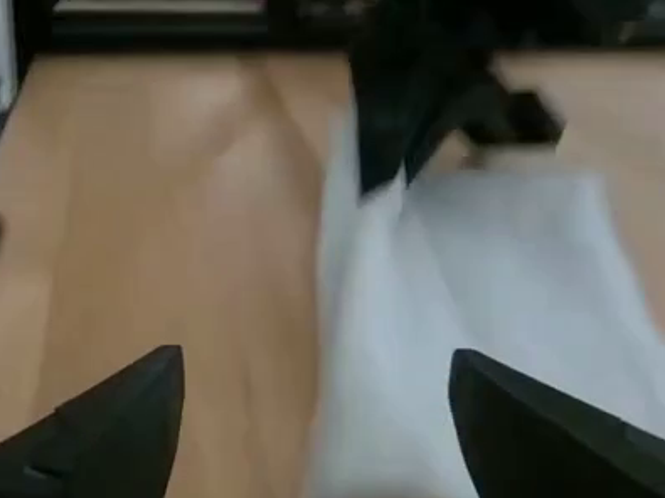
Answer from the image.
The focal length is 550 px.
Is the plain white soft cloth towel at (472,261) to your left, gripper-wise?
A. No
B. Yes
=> A
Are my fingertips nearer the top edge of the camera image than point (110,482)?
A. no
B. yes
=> B
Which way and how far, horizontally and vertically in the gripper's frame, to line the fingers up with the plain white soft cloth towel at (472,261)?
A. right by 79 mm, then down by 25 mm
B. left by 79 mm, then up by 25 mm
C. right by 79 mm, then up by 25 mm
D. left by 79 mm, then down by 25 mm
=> A
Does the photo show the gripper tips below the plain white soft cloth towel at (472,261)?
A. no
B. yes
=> B
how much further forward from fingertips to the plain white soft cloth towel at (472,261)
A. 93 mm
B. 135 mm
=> B
